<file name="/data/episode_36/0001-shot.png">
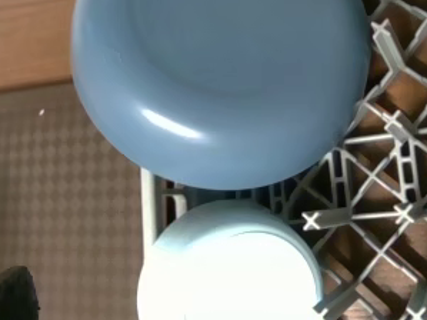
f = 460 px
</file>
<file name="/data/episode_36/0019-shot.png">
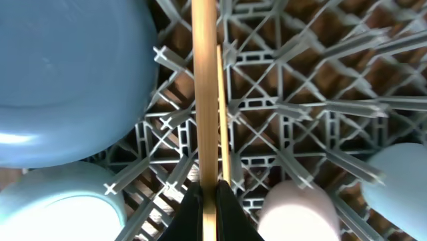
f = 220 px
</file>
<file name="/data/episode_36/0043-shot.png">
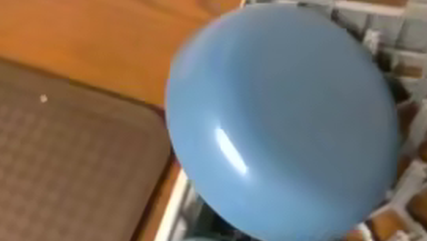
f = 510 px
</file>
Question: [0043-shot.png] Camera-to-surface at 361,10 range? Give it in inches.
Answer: 19 inches

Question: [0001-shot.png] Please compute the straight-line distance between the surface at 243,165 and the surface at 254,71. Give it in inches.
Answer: 2 inches

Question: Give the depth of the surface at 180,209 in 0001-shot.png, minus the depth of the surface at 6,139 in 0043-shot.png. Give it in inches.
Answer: -7 inches

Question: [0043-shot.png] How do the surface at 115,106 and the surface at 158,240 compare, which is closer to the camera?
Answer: the surface at 158,240

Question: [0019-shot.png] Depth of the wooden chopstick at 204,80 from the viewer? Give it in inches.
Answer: 3 inches

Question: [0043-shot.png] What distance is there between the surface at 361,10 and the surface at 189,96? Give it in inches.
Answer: 8 inches

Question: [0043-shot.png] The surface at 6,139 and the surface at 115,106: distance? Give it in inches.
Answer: 5 inches

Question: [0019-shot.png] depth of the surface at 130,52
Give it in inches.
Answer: 7 inches

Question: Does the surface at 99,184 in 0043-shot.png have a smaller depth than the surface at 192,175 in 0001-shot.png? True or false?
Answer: false

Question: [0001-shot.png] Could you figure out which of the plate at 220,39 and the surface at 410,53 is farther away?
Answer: the surface at 410,53

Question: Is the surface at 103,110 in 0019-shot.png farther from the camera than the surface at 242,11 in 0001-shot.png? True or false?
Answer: false

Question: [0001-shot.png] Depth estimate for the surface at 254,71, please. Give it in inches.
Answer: 10 inches

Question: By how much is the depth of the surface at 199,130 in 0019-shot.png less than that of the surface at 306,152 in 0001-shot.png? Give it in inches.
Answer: 8 inches

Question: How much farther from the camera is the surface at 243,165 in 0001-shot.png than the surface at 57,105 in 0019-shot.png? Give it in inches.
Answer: 5 inches

